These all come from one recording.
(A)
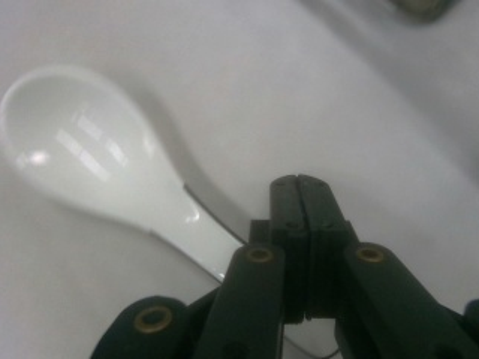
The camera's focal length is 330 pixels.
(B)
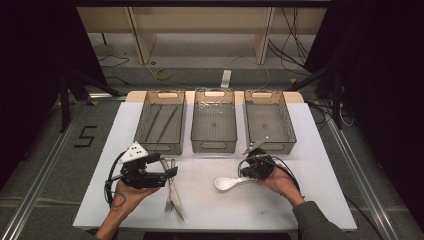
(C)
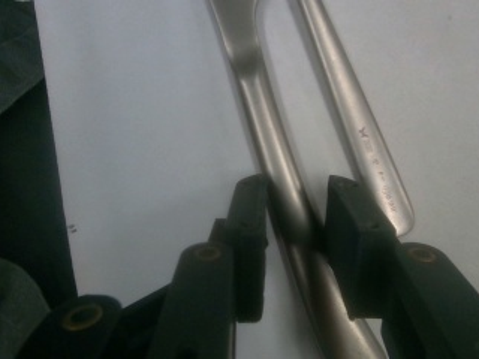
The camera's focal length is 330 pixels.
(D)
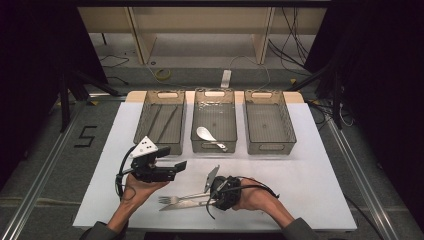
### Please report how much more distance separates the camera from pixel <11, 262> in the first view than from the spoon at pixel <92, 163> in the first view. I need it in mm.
23 millimetres

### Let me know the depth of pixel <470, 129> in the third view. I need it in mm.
107 millimetres

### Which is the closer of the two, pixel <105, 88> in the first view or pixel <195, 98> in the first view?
pixel <105, 88> in the first view

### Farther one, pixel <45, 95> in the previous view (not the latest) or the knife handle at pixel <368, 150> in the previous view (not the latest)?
pixel <45, 95> in the previous view (not the latest)

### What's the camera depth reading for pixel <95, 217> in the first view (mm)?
125 millimetres

